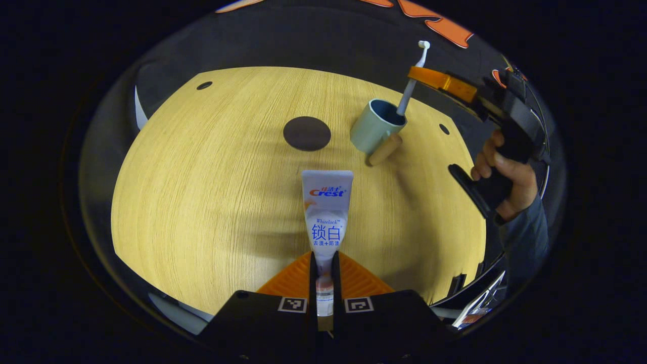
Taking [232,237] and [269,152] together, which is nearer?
[232,237]

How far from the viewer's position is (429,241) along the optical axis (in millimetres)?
313

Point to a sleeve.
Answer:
(526, 242)

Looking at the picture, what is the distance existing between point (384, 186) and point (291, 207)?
20.8 cm

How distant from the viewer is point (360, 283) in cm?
8.6

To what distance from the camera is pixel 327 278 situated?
0.388ft

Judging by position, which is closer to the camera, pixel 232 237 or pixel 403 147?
pixel 232 237

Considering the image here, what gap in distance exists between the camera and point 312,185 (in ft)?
0.427

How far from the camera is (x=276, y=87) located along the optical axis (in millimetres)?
432

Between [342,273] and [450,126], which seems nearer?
[342,273]

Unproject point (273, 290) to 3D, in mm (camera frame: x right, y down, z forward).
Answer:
(-31, 75, 78)

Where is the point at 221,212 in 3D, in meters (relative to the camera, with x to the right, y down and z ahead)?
(-0.191, 0.059, 0.259)

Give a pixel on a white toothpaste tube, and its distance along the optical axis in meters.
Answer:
(326, 213), 0.132 meters

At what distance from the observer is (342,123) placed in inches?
15.69

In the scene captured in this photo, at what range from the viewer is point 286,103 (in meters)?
0.401

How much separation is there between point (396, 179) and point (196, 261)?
0.485m

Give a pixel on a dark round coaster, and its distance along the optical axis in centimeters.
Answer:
(307,134), 36.2 centimeters

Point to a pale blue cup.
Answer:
(373, 132)

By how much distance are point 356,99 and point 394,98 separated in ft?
0.680

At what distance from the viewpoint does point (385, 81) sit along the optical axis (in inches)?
19.68

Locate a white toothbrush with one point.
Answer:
[412,84]

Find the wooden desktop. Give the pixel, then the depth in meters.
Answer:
[202, 192], 0.265 meters

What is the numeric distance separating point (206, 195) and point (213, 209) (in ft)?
0.119
